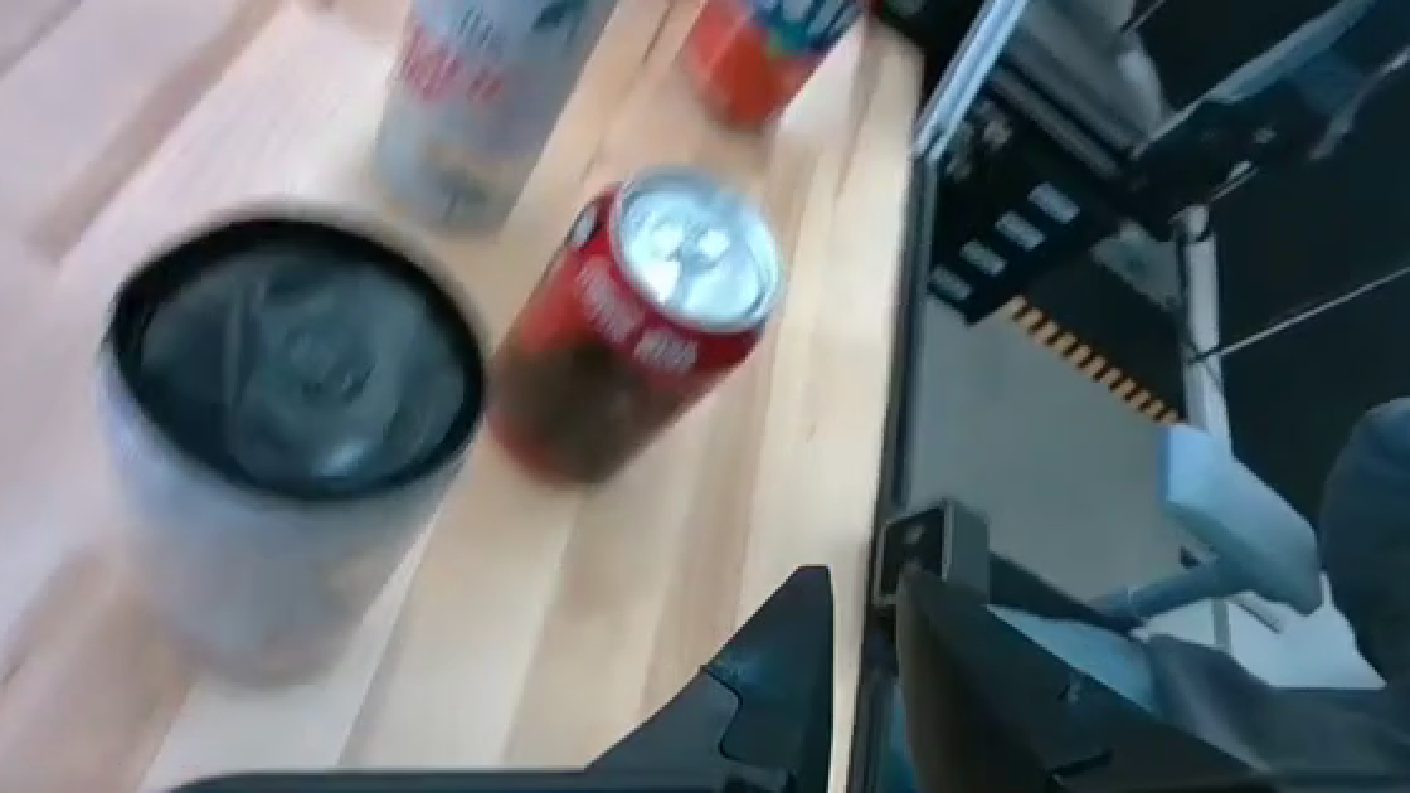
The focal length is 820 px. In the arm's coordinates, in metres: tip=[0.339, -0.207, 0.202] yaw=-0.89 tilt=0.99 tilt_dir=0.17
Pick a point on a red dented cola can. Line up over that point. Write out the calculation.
Red dented cola can: pixel (643, 318)
Where the gripper would land: (435, 756)
Error right in the image: about 0.005 m
Error up in the image: about 0.105 m
Image right, in the arm's axes = (cos(yaw), sin(yaw)) = (cos(-0.89), sin(-0.89)) = (0.629, -0.777)
Image up, in the arm's axes = (-sin(yaw), cos(yaw)) = (0.777, 0.629)
Move = error right * image right + error up * image up = 0.005 * (0.629, -0.777) + 0.105 * (0.777, 0.629) = (0.085, 0.062) m
Goal = tip + move = (0.339, -0.207) + (0.085, 0.062) = (0.424, -0.145) m
Length of the move = sqrt(0.085^2 + 0.062^2) = 0.105 m
Lined up already (within 0.02 m)? 0.105 >= 0.02, so no
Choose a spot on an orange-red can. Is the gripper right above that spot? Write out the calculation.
Orange-red can: pixel (761, 41)
Where the gripper would land: (435, 756)
Error right in the image: about 0.075 m
Error up in the image: about 0.338 m
Image right, in the arm's axes = (cos(yaw), sin(yaw)) = (cos(-0.89), sin(-0.89)) = (0.629, -0.777)
Image up, in the arm's axes = (-sin(yaw), cos(yaw)) = (0.777, 0.629)
Move = error right * image right + error up * image up = 0.075 * (0.629, -0.777) + 0.338 * (0.777, 0.629) = (0.310, 0.154) m
Goal = tip + move = (0.339, -0.207) + (0.310, 0.154) = (0.649, -0.053) m
Length of the move = sqrt(0.310^2 + 0.154^2) = 0.346 m
Lined up (within 0.02 m)? 0.346 >= 0.02, so no
